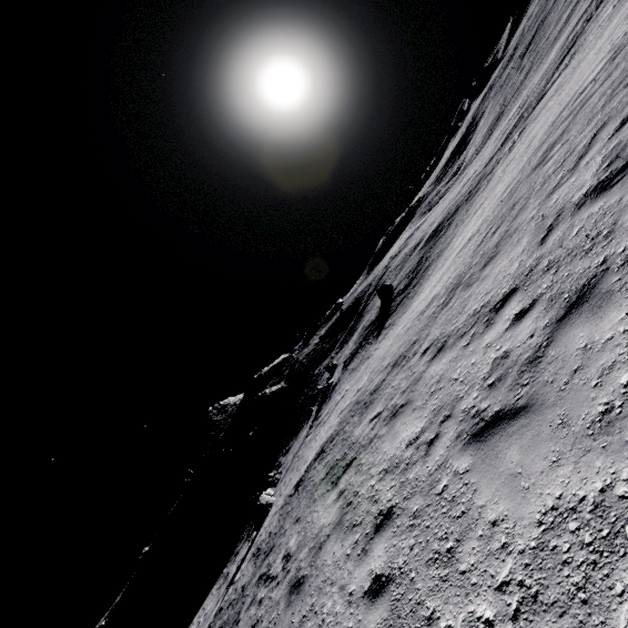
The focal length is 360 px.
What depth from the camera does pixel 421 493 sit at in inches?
183

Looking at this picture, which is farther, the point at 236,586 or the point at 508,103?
the point at 508,103

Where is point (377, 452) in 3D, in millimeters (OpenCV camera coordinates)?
(1400, 2978, 7557)

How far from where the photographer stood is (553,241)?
5710 millimetres

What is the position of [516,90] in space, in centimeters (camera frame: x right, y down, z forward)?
(2067, -2264, 3566)

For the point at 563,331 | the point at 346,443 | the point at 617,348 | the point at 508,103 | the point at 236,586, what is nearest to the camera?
the point at 617,348

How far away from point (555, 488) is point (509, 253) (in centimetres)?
597

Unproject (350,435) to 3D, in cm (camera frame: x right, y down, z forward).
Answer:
(122, 398, 1152)

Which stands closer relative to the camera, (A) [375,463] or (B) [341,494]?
(A) [375,463]

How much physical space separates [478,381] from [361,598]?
10.7 feet

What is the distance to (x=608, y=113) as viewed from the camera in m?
7.00

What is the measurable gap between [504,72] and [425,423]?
227 feet

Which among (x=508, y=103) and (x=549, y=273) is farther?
(x=508, y=103)

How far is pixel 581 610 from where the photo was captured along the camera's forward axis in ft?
6.58

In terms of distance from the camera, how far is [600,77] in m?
9.65

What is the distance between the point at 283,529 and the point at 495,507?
1128 centimetres

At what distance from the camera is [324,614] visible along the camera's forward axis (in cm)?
516

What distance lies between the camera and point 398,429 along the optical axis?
23.4 feet

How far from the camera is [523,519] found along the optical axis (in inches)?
111

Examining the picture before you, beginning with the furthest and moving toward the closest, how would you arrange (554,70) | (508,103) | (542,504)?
(508,103)
(554,70)
(542,504)

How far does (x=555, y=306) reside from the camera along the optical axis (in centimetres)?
435

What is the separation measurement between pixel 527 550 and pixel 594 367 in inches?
65.4

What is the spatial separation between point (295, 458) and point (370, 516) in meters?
20.5
